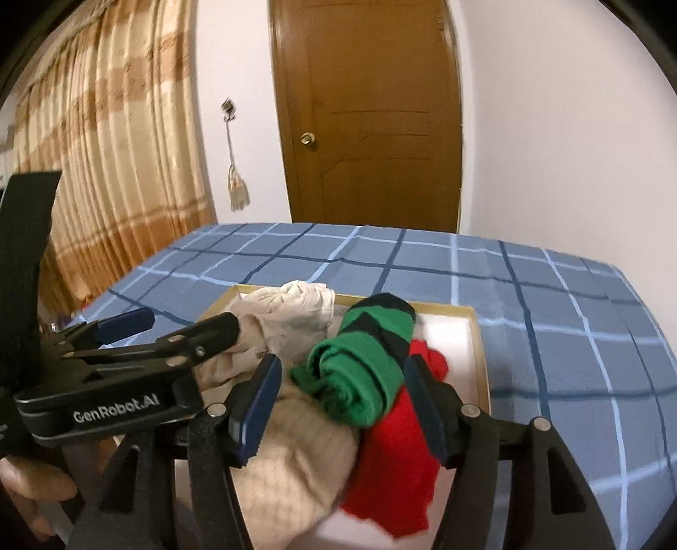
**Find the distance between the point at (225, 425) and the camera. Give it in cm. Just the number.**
7.2

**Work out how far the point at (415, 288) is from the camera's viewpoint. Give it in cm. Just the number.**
36.2

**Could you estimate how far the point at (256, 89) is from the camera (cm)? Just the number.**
95.0

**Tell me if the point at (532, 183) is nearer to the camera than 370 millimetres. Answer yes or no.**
No.

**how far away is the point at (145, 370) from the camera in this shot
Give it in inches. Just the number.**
2.5

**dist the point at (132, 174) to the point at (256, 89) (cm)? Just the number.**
83.0

